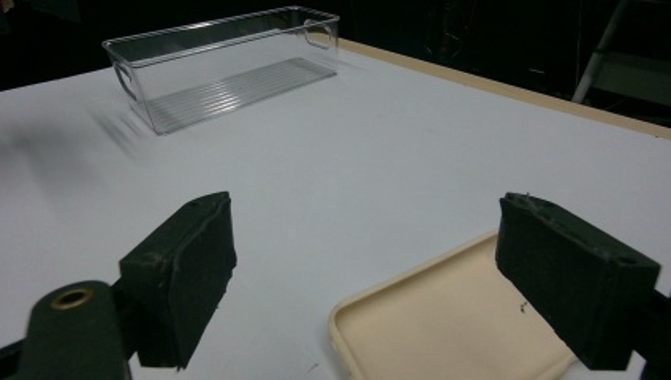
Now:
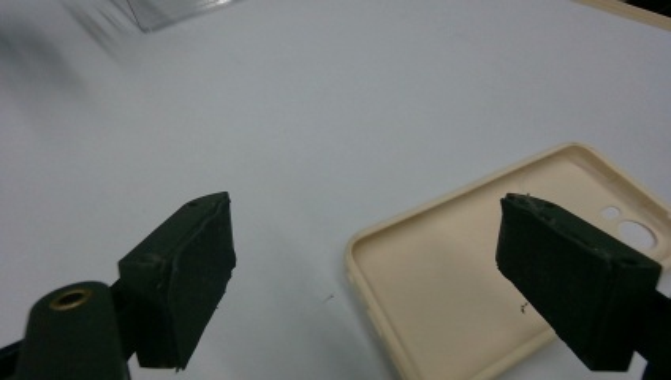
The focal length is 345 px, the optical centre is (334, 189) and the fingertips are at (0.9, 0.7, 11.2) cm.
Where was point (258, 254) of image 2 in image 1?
[242, 317]
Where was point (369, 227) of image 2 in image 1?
[351, 296]
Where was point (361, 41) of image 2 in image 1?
[348, 136]
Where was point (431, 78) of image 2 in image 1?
[409, 164]
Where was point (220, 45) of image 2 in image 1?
[225, 143]
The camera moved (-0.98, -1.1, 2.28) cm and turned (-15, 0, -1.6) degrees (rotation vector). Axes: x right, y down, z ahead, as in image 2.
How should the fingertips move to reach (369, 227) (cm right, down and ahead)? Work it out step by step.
In image 1: (351, 296)
Lens distortion: small
Corrected for the turn = (351, 296) rotated by (15, 0, 1.6) degrees = (349, 203)
Parallax in y = 203 - 227 = -24 px
Pixels from centre = 203 - 189 = 14 px
Depth = (focal length * move down - pixels from centre * move ahead) / parallax = (345 * (-1.1) - 14 * 2.28) / (-24) = (-379.5 - 31.92) / (-24) = -411.42 / (-24) = 17.1 cm
Right of the camera = (x - centre x) * depth / focal length = (369 - 334) * 17.1 / 345 = 1.7 cm
Down from the camera = (y - centre y) * depth / focal length = (227 - 189) * 17.1 / 345 = 1.9 cm
From the fingertips = (right, down, depth) - fingertips = (1.7, 1.9, 17.1) - (0.9, 0.7, 11.2) = (0.8, 1.2, 5.9) cm
If I closed now, would that point be between the fingertips? no
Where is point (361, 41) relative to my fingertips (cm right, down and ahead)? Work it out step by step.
In image 1: (348, 136)
Lens distortion: small
Corrected for the turn = (348, 136) rotated by (15, 0, 1.6) degrees = (352, 38)
Parallax in x = 352 - 361 = -9 px, too small to triangulate
Depth by eye: about 29.3 cm
Right of the camera = (x - centre x) * depth / focal length = (361 - 334) * 29.3 / 345 = 2.3 cm
Down from the camera = (y - centre y) * depth / focal length = (41 - 189) * 29.3 / 345 = -12.6 cm
From the fingertips = (right, down, depth) - fingertips = (2.3, -12.6, 29.3) - (0.9, 0.7, 11.2) = (1.4, -13.3, 18.1) cm
If I closed now, would that point be between the fingertips? no
